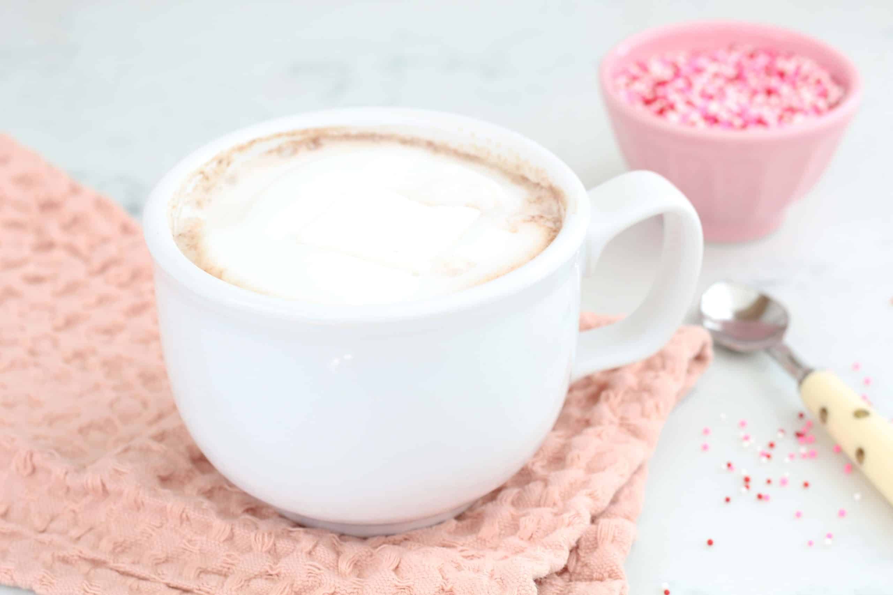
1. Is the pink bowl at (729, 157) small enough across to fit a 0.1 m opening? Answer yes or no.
yes
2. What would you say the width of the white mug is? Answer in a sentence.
In reality, the white mug is 0.098 m wide.
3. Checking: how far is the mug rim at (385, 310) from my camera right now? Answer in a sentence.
The mug rim at (385, 310) appears at a camera distance of 0.359 m.
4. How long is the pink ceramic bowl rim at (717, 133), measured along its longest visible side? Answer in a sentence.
The overall length of the pink ceramic bowl rim at (717, 133) works out to 0.086 m.
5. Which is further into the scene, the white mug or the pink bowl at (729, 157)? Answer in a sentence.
Between the pink bowl at (729, 157) and the white mug, the one that lies farther from the camera is the pink bowl.
